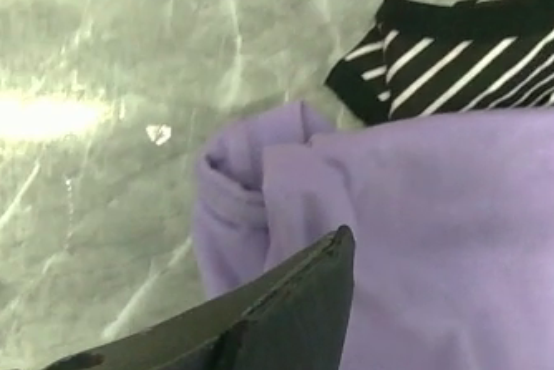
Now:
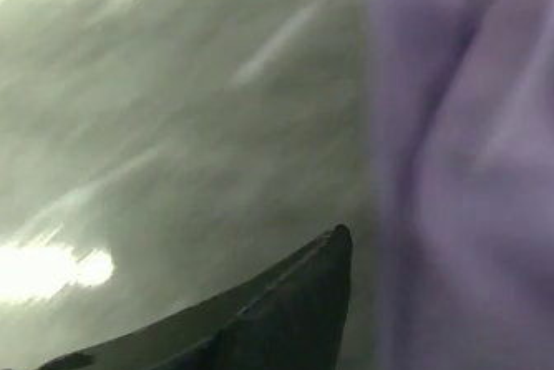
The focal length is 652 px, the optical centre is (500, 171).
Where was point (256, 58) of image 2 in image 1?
[115, 321]
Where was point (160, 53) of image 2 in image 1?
[44, 333]
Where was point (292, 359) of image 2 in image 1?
on the gripper
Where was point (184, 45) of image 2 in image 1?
[62, 323]
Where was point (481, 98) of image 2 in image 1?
hidden
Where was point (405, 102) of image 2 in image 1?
hidden
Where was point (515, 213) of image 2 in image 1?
out of view
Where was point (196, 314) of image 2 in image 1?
on the gripper
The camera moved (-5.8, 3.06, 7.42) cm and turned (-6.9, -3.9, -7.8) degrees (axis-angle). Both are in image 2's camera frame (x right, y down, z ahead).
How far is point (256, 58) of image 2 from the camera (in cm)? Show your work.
Same point in image 1: (115, 321)
Lens distortion: small
Without the rotation = (115, 321) rotated by (6.9, 3.9, 7.8) degrees = (167, 189)
Shift in y = 189 - 58 = 131 px
Pixels from centre = 189 - 171 = 18 px
Depth = (focal length * move down - pixels from centre * move ahead) / shift = (652 * 3.06 - 18 * 7.42) / 131 = (1995.12 - 133.56) / 131 = 1861.56 / 131 = 14.2 cm
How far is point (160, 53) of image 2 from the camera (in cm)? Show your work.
Same point in image 1: (44, 333)
Lens distortion: too large to triangulate
Estimated depth: about 13.2 cm
